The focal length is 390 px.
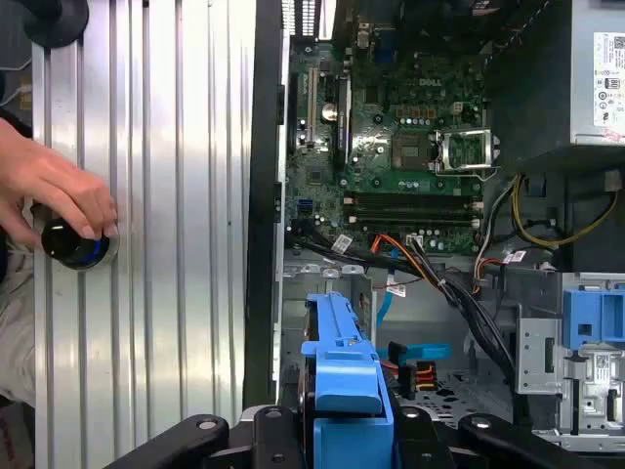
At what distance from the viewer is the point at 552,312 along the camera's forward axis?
31.8 cm

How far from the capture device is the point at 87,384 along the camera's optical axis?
0.463 m

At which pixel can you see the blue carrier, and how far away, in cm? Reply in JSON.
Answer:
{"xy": [344, 375], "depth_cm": 11.2}

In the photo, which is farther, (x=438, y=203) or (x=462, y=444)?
(x=438, y=203)

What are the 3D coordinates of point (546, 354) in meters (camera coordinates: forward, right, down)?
(0.307, 0.189, 0.092)

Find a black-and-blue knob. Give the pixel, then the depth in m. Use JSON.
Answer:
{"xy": [71, 245], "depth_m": 0.417}

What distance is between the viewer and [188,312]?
46.7 cm

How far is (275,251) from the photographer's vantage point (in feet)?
0.978

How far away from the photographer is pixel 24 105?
514 mm

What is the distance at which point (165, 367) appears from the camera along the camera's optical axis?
466 mm

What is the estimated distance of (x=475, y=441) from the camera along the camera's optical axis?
0.105 meters

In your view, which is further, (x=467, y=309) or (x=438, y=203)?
(x=438, y=203)

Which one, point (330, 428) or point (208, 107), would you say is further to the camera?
point (208, 107)

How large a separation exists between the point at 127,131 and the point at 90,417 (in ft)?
1.144

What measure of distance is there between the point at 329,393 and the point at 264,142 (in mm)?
224

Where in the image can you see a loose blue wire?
(419,350)

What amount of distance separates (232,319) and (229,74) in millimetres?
300

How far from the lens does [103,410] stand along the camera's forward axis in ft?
1.519

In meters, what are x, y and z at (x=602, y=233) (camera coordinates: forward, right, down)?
(0.417, 0.317, -0.006)

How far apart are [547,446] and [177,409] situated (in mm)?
457
